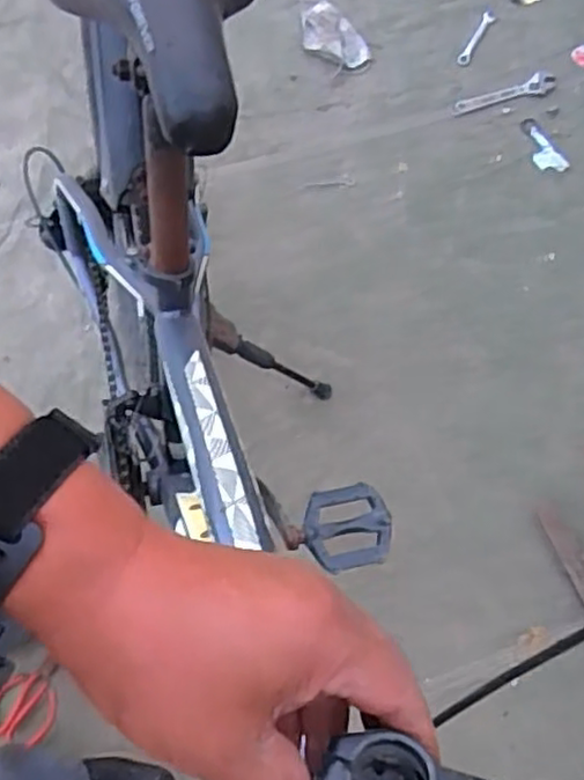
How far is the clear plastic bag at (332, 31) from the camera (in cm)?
134.3
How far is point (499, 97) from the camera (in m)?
1.302
